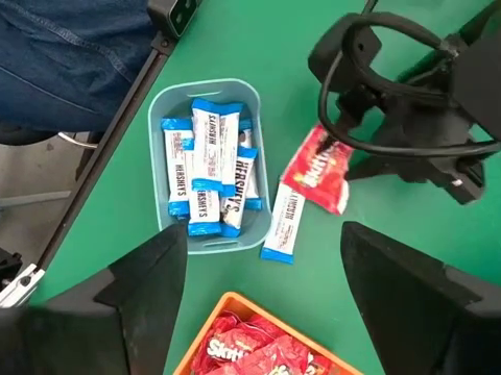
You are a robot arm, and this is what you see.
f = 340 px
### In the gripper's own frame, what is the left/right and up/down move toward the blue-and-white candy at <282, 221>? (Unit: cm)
4.5 centimetres to the right; 10.1 centimetres down.

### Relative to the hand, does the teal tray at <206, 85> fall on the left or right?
Left.

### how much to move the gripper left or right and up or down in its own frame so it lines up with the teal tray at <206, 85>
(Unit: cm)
3.2 centimetres to the left; 3.3 centimetres up.

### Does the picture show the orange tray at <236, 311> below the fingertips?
Yes.

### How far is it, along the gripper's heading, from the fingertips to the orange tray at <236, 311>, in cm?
About 18.4 centimetres.

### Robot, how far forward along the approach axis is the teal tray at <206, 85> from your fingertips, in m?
About 0.232 metres.

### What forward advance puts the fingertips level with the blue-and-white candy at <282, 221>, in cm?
About 22.3 centimetres.

